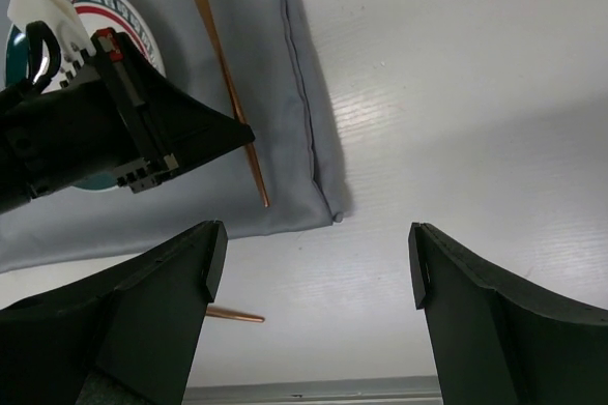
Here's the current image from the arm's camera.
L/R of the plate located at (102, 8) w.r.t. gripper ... left
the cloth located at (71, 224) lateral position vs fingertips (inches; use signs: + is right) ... -11
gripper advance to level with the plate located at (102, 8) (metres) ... 0.28
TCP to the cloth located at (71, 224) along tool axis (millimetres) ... 168
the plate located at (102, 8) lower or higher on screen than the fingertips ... higher
